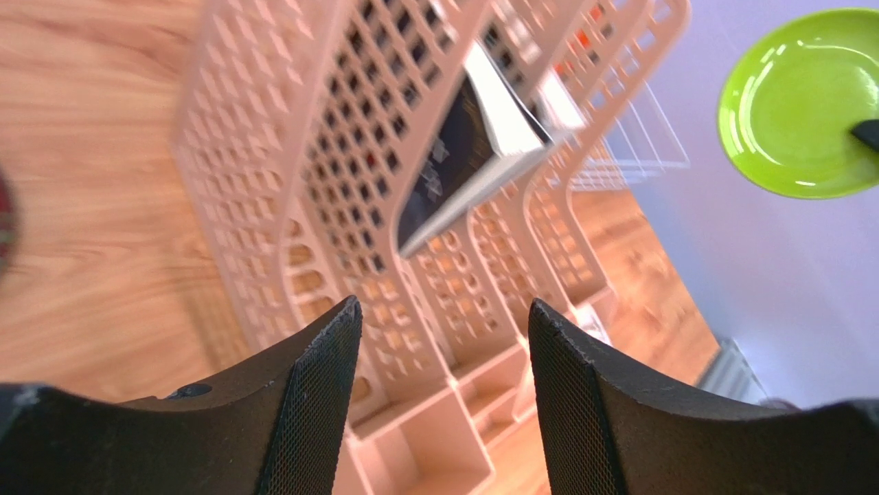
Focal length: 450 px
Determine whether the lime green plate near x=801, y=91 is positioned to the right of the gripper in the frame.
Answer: Yes.
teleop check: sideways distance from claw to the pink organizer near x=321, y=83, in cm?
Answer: Best guess: 5.2 centimetres left.
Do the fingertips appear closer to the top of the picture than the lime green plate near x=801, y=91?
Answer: No.
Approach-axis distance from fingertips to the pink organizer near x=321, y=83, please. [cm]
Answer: 9.3 centimetres along the approach axis.
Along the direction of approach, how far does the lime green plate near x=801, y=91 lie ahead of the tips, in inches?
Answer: 10.6 inches forward.
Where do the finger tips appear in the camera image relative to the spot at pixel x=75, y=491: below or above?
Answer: In the camera image, the finger tips are above the spot at pixel x=75, y=491.
